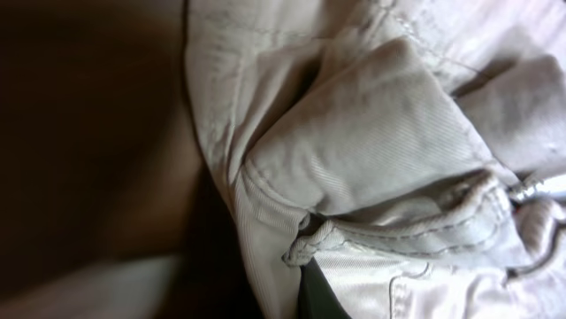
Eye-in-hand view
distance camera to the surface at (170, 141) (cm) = 8
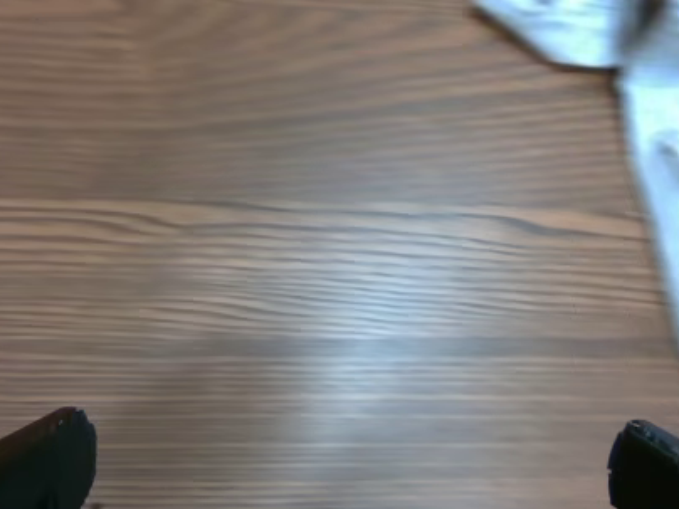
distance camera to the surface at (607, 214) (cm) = 31
